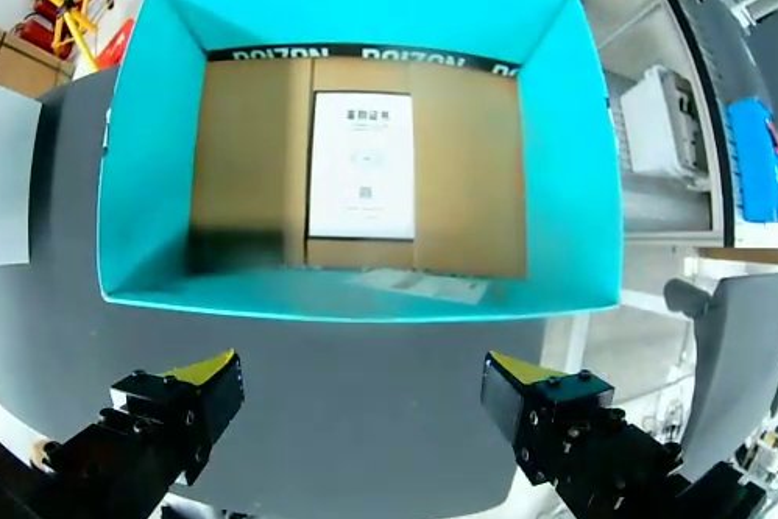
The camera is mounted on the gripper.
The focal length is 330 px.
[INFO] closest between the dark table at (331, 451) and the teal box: the teal box
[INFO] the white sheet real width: 111 mm
